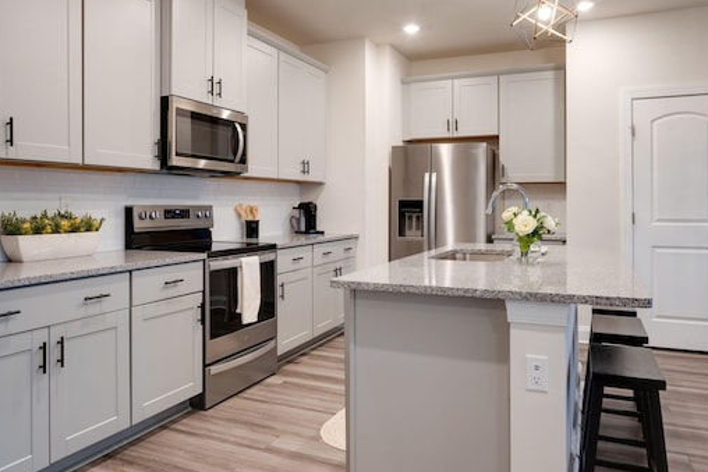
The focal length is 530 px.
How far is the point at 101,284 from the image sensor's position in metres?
2.39

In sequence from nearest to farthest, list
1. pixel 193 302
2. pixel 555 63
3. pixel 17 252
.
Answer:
pixel 17 252
pixel 193 302
pixel 555 63

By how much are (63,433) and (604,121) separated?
4.20 meters

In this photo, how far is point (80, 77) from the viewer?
8.60 ft

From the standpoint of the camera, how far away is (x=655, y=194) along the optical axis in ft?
13.7

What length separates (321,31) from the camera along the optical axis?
4.66 metres

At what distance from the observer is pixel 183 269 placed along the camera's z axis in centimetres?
286

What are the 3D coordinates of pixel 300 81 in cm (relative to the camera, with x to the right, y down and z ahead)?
(-45, -131, 448)

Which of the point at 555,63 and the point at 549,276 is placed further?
the point at 555,63

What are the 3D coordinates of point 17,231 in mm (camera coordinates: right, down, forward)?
(-1538, -21, 2492)

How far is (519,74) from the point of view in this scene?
4.92m

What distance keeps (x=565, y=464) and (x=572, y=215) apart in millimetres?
3114

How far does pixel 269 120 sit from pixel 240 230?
90cm

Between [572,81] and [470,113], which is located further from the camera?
[470,113]

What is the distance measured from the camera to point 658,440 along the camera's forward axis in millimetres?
1818

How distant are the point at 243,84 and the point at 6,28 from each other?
5.13 feet

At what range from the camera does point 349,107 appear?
485 centimetres

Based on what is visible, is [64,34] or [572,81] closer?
[64,34]

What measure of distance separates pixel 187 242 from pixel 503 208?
3.11 metres

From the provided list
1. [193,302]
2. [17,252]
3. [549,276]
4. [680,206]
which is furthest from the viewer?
[680,206]

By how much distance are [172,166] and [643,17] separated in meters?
3.76

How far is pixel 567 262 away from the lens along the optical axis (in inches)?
96.0

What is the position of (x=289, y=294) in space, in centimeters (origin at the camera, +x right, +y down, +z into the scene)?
(-46, 42, 385)
